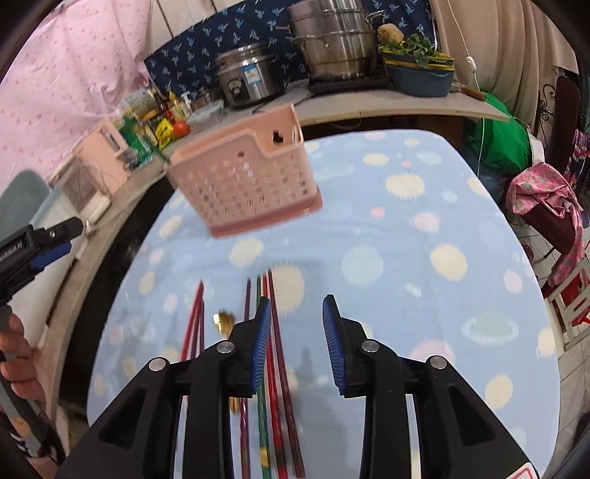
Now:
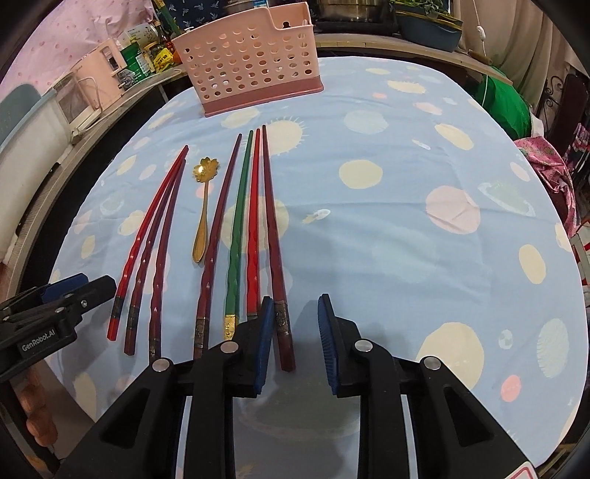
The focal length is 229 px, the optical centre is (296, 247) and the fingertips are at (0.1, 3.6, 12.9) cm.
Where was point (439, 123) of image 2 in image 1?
[435, 248]
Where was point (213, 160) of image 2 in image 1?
[230, 316]
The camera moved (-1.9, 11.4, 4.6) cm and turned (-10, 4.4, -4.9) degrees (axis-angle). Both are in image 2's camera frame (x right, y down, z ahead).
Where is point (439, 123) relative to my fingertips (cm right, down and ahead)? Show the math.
Match in image 1: (435, 248)
Lens distortion: too large to triangulate
Depth by eye ~ 19.6 cm
Right of the camera ~ 16.4 cm
Down from the camera ~ -14.2 cm
From the fingertips = (right, down, depth) - fingertips = (16.4, -14.2, 19.6) - (0.1, 3.6, 12.9) = (16.3, -17.8, 6.7) cm
Would closing now pinch that exact spot? no
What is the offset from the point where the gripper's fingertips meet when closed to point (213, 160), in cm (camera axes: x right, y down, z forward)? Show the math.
Match in image 1: (230, 316)
Lens distortion: too large to triangulate
Depth by eye ~ 20.5 cm
Right of the camera ~ -8.3 cm
Down from the camera ~ -8.7 cm
From the fingertips = (right, down, depth) - fingertips = (-8.3, -8.7, 20.5) - (0.1, 3.6, 12.9) = (-8.4, -12.3, 7.6) cm
Would closing now pinch that exact spot? no
